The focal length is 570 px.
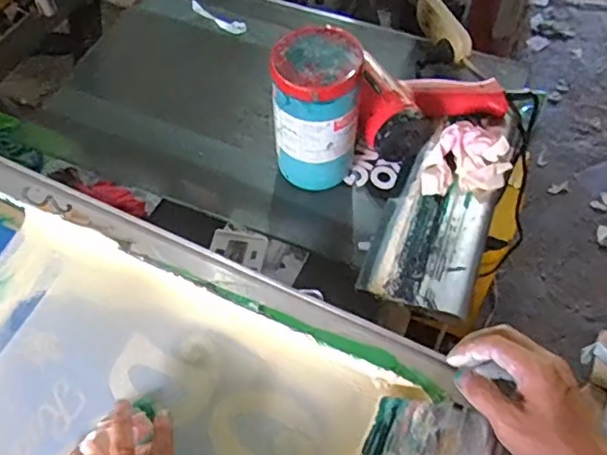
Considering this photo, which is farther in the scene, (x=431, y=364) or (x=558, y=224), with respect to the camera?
(x=558, y=224)

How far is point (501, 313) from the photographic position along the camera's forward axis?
1535 millimetres

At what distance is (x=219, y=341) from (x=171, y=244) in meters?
0.115

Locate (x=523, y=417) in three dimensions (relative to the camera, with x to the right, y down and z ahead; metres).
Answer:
(0.157, 0.136, 0.406)

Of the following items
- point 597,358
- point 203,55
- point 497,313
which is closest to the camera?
point 203,55

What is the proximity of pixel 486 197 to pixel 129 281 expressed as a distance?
40.8 centimetres

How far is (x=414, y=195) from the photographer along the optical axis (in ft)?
2.211

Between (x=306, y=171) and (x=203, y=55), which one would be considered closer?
(x=306, y=171)

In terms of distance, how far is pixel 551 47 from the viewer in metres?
2.102

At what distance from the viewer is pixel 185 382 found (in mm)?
545

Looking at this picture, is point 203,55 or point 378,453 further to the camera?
point 203,55

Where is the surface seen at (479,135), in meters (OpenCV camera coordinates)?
(0.205, -0.107, 0.663)

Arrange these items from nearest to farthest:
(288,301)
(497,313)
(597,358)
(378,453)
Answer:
(378,453)
(288,301)
(597,358)
(497,313)

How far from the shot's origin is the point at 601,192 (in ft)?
5.804

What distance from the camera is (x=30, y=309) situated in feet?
1.889

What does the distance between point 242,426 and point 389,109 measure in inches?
15.22

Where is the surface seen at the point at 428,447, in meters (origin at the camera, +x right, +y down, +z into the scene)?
(0.104, 0.183, 0.474)

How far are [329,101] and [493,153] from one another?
215 mm

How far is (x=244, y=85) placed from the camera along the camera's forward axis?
851 mm

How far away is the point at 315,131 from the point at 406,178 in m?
0.148

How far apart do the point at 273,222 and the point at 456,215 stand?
11.53 inches

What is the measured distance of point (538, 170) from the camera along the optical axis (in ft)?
5.914

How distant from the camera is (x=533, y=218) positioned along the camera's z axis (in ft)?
5.597
